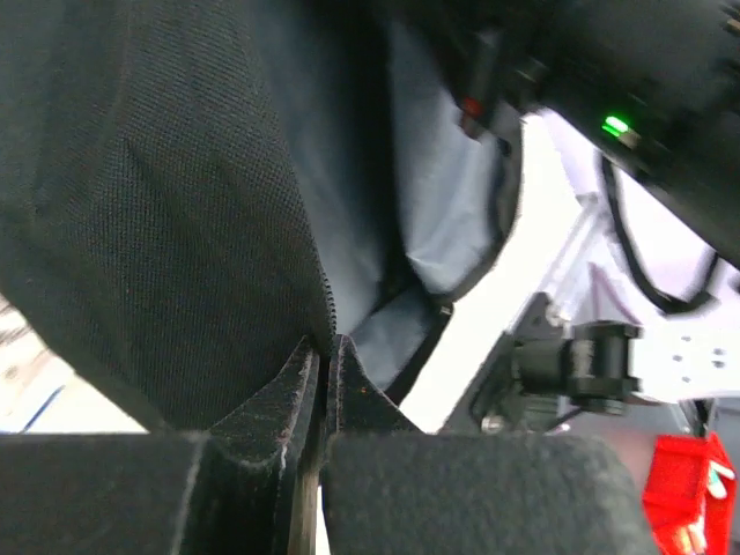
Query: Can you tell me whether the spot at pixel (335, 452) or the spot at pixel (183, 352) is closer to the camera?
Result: The spot at pixel (335, 452) is the nearer one.
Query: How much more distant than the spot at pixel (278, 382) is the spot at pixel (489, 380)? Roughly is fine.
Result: Roughly 17 inches.
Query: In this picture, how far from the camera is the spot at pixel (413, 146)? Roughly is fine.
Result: Its depth is about 10 inches.
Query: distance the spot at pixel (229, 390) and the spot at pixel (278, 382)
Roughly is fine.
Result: Just about 2 inches.
